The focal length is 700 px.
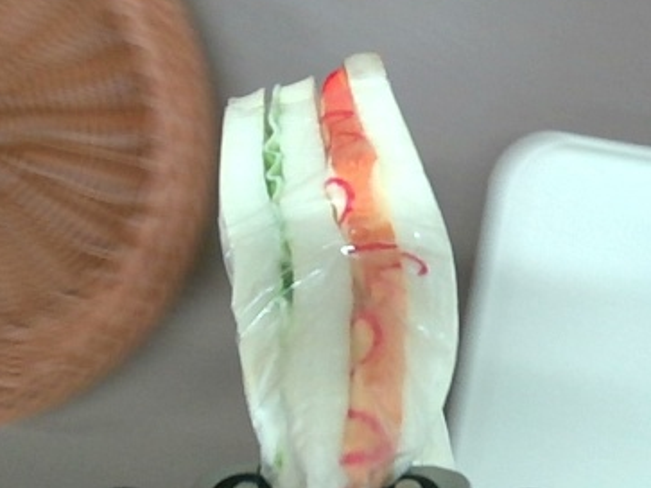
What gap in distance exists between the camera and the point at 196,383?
0.407m

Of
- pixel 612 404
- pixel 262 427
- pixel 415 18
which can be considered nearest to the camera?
pixel 262 427

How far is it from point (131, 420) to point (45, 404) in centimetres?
6.7

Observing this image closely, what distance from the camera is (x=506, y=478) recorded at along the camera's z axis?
0.403m

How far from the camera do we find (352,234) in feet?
0.510

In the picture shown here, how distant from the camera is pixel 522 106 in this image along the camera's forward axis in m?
0.370

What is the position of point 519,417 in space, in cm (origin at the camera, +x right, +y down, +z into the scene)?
(11.2, 10.0, 39.7)

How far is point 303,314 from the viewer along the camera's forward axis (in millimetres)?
144

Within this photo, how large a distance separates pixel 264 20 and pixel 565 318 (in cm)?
23.4

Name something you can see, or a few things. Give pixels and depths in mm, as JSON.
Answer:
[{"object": "sandwich", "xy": [338, 300], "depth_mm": 145}]

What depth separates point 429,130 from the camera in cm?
37.5

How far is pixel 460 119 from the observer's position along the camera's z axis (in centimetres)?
37.3

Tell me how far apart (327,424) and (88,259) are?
28.3 centimetres

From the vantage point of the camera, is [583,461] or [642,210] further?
[583,461]

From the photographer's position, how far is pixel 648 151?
36.6 centimetres

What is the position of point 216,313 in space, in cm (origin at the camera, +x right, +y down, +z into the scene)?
(-6.0, 3.8, 39.9)

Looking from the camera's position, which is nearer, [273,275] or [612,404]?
[273,275]

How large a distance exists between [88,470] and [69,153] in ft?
0.599
